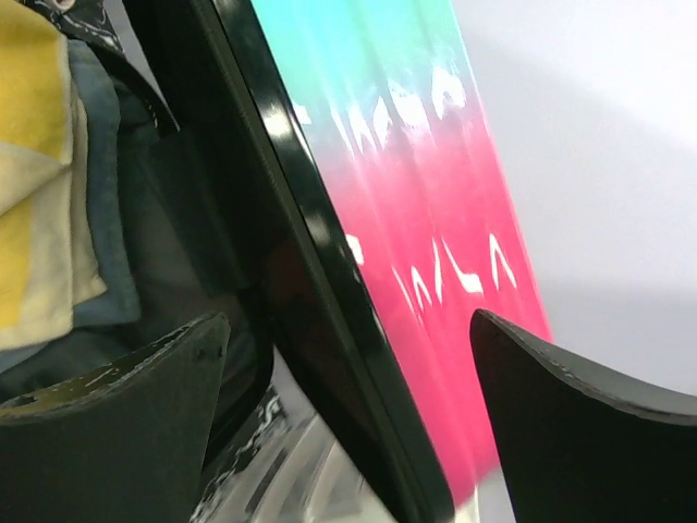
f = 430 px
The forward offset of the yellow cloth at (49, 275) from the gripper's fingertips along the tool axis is 10.5 centimetres.
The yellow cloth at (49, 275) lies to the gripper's left.
